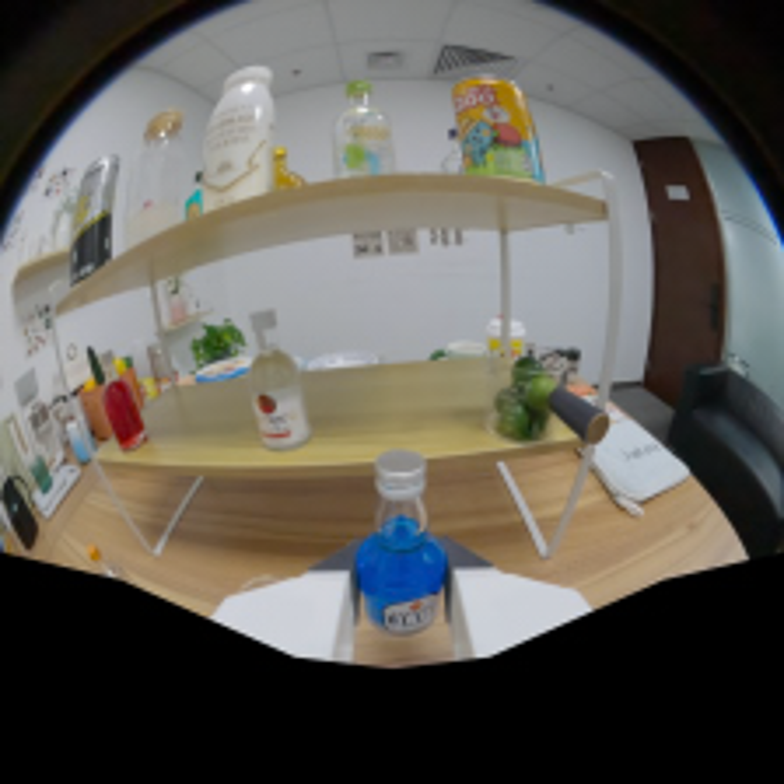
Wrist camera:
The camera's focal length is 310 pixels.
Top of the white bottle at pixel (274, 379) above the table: 9.2in
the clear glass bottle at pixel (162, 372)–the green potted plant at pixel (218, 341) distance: 30.1in
